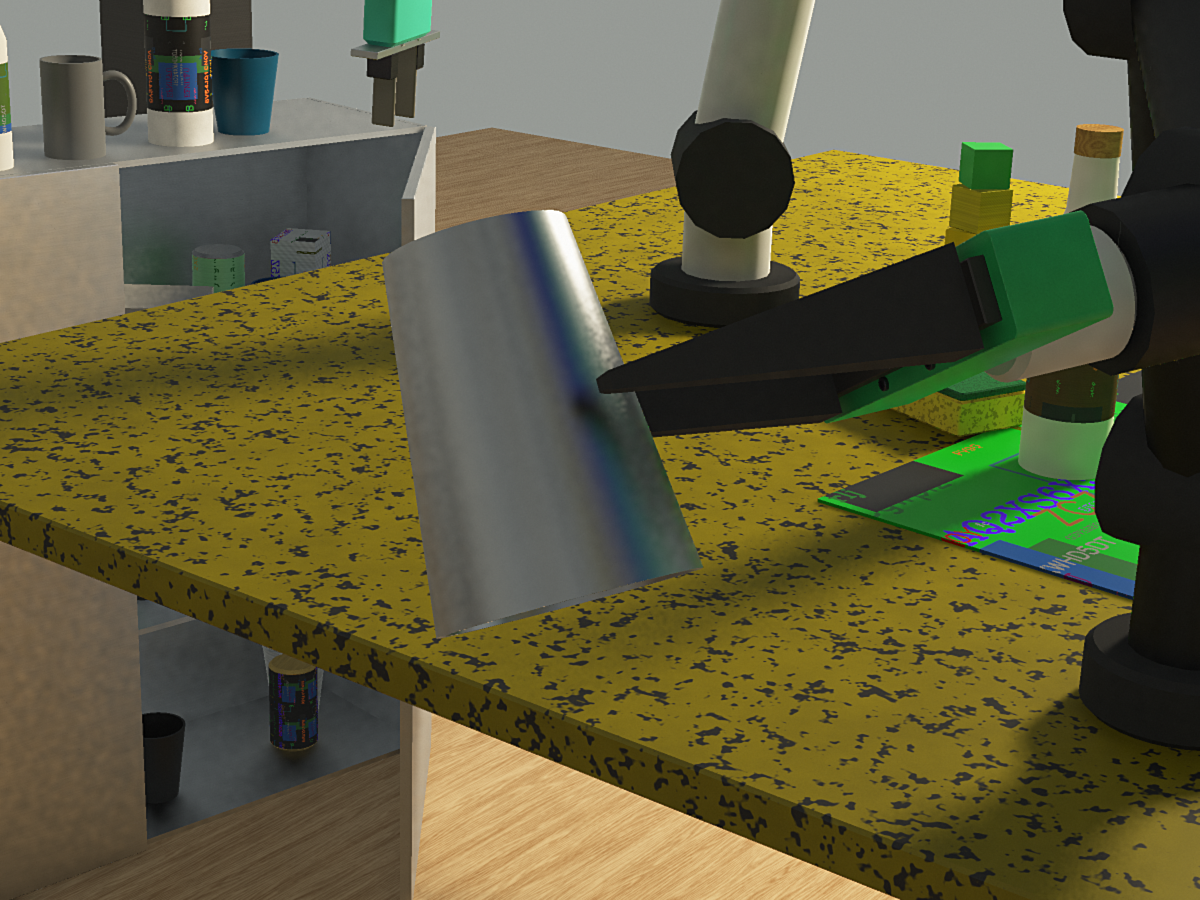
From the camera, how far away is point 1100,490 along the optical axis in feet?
3.321

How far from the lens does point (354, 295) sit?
1789 mm

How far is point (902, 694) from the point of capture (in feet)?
3.475

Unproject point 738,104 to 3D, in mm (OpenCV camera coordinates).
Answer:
(113, -283, 1691)

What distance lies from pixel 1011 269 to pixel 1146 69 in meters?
0.249

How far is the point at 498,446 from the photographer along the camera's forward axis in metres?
0.590

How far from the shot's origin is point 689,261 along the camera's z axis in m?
1.751

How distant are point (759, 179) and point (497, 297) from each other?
1.121 m

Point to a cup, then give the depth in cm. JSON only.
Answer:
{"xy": [522, 428], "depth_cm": 59.0}

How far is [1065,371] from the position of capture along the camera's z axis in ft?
4.457

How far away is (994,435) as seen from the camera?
4.813 feet

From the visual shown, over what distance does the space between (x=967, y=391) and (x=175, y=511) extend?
556 mm

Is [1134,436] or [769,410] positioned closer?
[769,410]

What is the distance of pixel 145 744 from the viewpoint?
8.681 ft

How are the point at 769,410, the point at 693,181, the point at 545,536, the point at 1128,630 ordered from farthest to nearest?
the point at 693,181 > the point at 1128,630 > the point at 769,410 > the point at 545,536

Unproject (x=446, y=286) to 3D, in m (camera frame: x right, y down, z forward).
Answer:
(-0.045, -0.048, 0.601)

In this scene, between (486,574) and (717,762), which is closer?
(486,574)

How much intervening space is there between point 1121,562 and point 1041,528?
0.215ft
